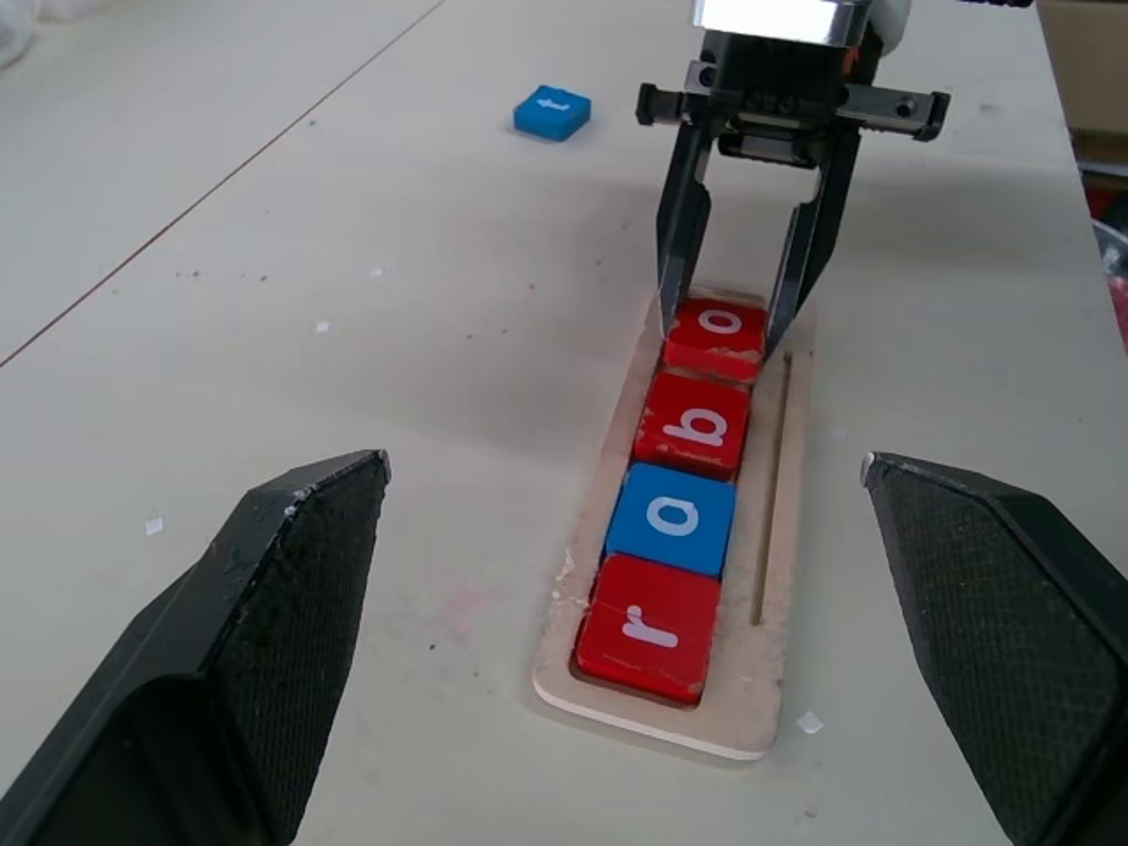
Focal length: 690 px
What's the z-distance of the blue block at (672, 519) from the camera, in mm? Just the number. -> 186
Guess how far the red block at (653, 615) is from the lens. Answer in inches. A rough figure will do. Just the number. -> 7
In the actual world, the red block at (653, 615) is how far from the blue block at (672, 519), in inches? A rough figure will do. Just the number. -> 1
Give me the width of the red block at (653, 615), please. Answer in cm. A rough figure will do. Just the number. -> 3
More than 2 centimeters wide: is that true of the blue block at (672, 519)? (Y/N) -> Y
